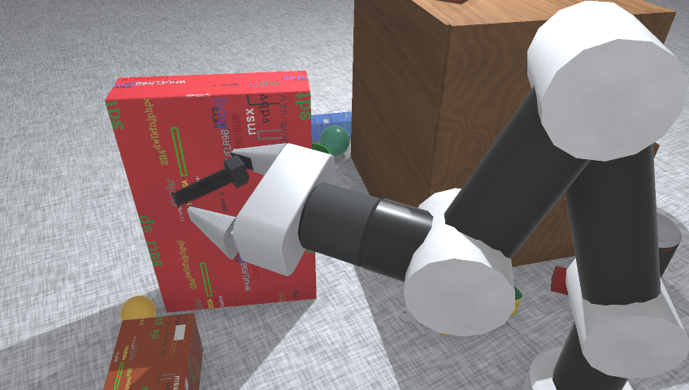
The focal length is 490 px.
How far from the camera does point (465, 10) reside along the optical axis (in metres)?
0.505

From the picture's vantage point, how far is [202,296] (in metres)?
0.603

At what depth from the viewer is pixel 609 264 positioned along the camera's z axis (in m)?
0.372

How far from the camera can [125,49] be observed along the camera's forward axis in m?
1.389

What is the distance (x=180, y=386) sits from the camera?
1.500ft

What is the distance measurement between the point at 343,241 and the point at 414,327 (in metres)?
0.266

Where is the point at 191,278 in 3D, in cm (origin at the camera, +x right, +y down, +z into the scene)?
(-18.2, 9.9, 58.3)

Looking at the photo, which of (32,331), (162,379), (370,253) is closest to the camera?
(370,253)

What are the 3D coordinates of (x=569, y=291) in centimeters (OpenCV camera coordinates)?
(21.1, 9.0, 45.8)

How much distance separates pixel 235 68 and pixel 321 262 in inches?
30.47

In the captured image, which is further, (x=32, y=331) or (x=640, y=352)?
(x=32, y=331)

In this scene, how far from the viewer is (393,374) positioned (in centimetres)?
54.4

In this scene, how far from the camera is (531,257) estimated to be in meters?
0.684

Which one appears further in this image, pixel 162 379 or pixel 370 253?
pixel 162 379

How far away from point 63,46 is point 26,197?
0.789 m

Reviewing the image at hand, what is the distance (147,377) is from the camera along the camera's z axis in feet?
1.524

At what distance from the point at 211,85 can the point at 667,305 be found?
1.446ft
